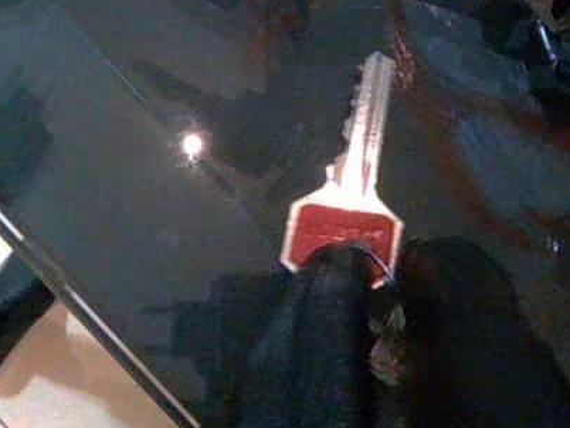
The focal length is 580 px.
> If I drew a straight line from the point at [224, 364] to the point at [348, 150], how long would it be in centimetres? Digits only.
4.8
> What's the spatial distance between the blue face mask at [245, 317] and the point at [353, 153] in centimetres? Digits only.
blue face mask not visible
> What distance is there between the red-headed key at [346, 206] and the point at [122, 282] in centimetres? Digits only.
4.7
